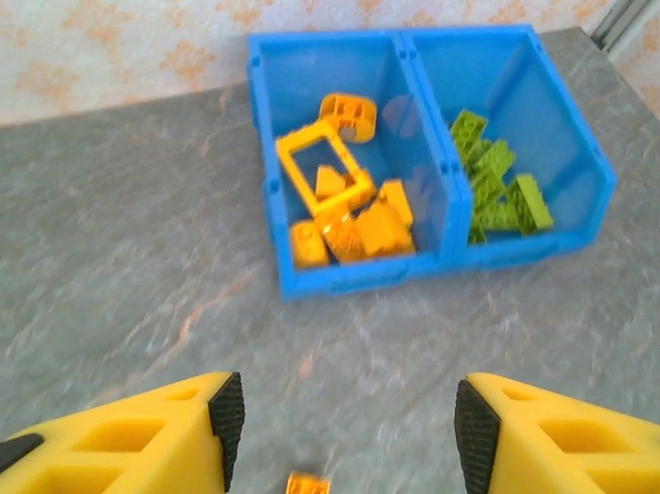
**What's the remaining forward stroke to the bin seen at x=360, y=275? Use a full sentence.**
The forward offset of the bin seen at x=360, y=275 from the gripper's fingertips along the approach axis is 24.9 cm.

